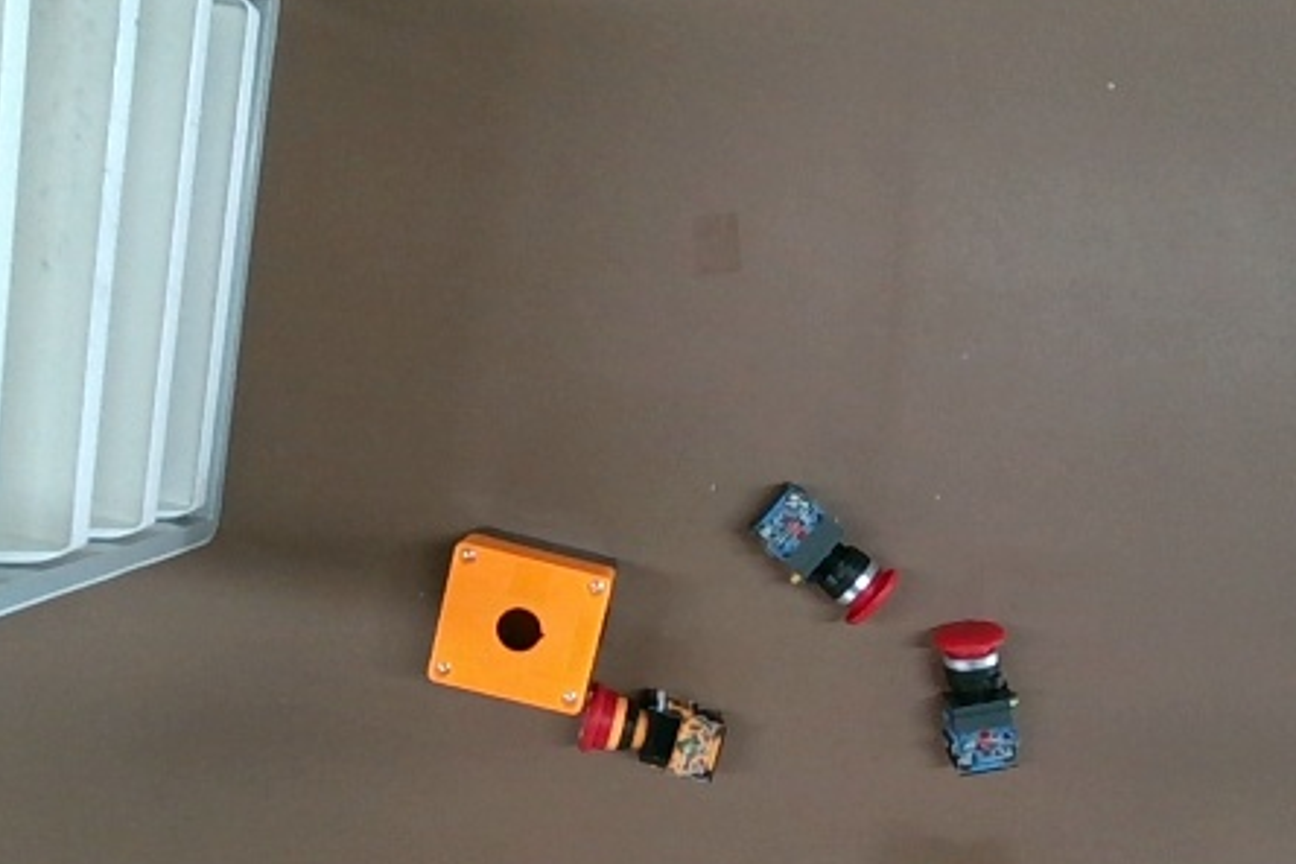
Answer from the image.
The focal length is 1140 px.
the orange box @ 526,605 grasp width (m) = 0.080
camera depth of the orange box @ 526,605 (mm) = 552
